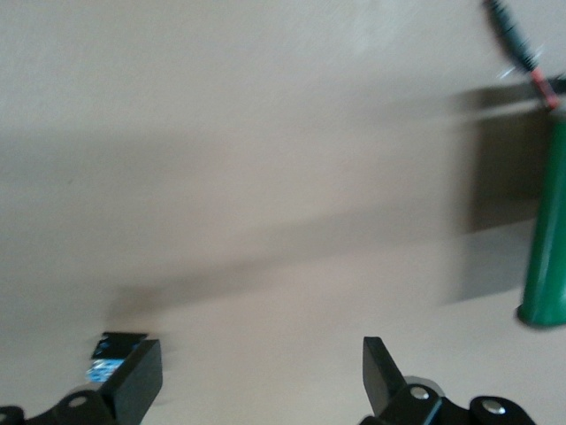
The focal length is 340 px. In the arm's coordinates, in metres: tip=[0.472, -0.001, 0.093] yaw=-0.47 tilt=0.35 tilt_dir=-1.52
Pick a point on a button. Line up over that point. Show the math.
Button: at (110, 358)
Spot straight below the gripper: (247, 250)
Error right in the picture ≈ -0.101 m
Error up in the picture ≈ -0.059 m
Picture right, in the arm's axes = (cos(yaw), sin(yaw)) = (cos(-0.47), sin(-0.47)) = (0.892, -0.453)
Picture up, in the arm's axes = (-sin(yaw), cos(yaw)) = (0.453, 0.892)
Move = error right * picture right + error up * picture up = -0.101 * (0.892, -0.453) + (-0.059) * (0.453, 0.892) = (-0.117, -0.007) m
Goal = tip + move = (0.472, -0.001) + (-0.117, -0.007) = (0.355, -0.008) m
Distance to move = sqrt((-0.117)^2 + (-0.007)^2) = 0.117 m
Lined up before moving (within 0.02 m)? 0.117 >= 0.02, so no
